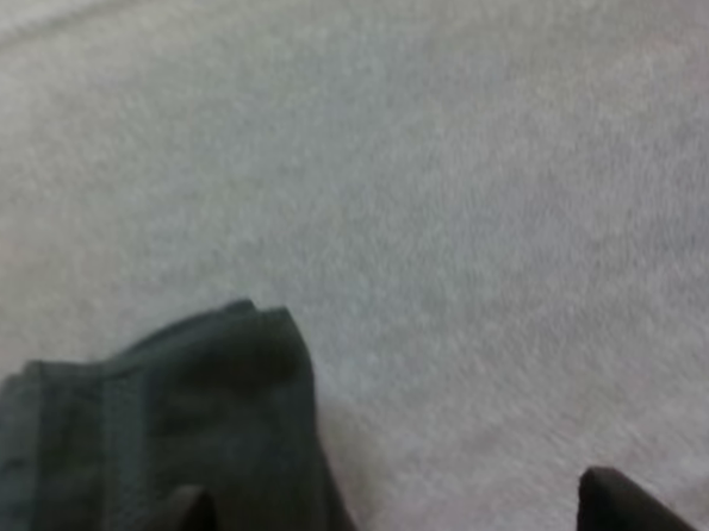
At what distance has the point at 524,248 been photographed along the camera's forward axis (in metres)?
0.367

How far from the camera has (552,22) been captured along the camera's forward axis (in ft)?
1.348

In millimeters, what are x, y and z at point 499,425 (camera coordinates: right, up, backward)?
(68, -75, -337)

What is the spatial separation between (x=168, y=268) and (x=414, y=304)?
0.128 m

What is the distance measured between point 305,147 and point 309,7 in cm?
9.2

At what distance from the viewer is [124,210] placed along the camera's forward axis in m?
0.389

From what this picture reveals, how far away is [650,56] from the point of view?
1.308ft

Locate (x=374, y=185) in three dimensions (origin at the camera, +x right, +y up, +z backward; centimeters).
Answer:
(1.1, 4.3, -38.9)

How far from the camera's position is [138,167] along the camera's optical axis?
0.398 metres

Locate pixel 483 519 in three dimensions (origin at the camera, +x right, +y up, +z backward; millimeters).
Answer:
(58, -114, -325)

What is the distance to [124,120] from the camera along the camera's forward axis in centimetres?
41.0

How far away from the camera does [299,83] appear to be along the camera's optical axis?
16.27 inches

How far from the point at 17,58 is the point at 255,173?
0.163 metres

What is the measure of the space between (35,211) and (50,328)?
0.067 m

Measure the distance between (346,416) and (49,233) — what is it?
185mm

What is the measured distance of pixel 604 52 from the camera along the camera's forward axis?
15.81 inches

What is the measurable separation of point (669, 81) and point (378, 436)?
245 mm

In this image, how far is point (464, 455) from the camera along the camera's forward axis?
333 millimetres
